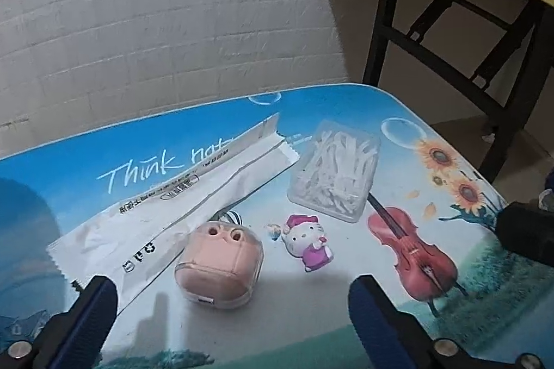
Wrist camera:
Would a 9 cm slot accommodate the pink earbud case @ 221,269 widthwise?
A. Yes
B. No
A
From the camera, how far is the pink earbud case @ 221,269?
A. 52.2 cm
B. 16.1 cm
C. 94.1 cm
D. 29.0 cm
B
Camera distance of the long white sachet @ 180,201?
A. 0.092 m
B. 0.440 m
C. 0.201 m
C
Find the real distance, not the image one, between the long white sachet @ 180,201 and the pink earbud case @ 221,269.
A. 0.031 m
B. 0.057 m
B
